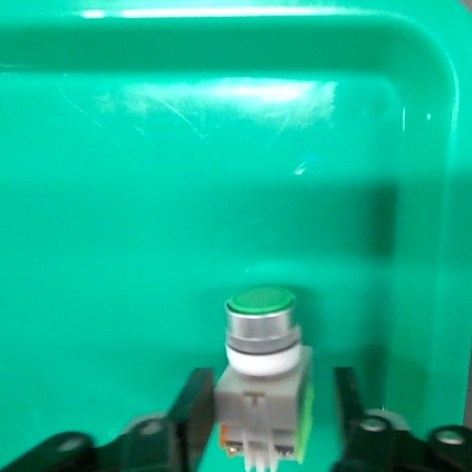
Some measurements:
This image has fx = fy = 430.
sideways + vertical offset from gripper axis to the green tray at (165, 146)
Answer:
Left: 4.2 centimetres; up: 10.0 centimetres.
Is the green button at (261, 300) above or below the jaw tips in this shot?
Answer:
Above.
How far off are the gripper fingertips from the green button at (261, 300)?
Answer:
~4.2 centimetres.
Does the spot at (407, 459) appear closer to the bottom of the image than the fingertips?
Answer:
Yes.
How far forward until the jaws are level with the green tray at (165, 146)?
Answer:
~1.0 centimetres.
